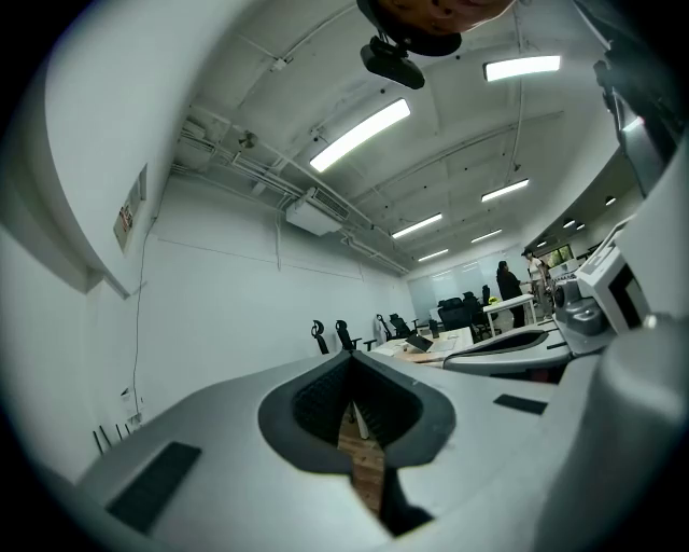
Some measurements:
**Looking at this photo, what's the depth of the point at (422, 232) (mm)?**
~4949 mm

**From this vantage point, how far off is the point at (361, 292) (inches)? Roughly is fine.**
~151 in

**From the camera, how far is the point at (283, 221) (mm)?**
~2542 mm

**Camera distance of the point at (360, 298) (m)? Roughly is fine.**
~3.75 m

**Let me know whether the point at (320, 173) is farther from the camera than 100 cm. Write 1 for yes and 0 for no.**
1

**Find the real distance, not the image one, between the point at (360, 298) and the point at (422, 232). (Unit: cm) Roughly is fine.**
~313 cm

